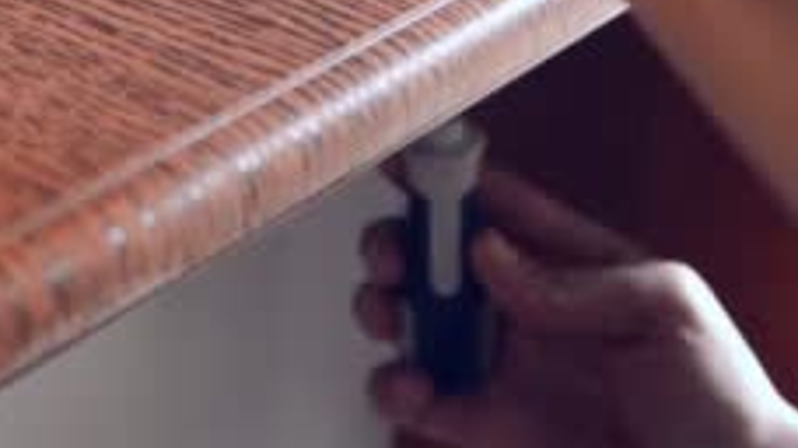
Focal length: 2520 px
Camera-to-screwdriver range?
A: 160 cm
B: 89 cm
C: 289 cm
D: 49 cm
B
